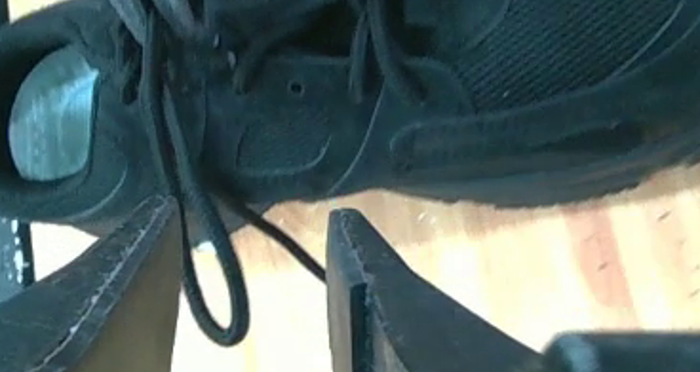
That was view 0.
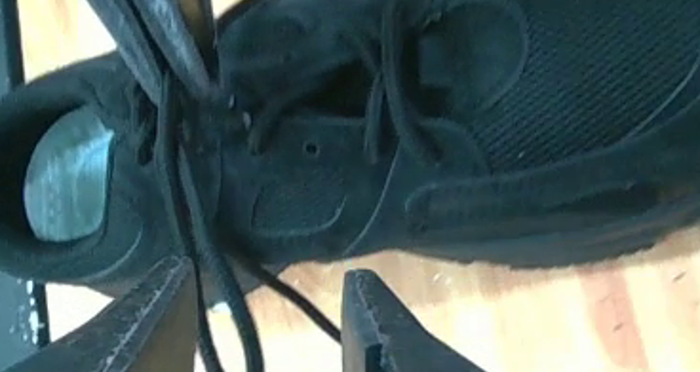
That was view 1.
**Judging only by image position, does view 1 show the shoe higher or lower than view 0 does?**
lower

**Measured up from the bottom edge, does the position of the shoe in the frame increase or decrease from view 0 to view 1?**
decrease

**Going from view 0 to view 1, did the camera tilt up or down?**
up

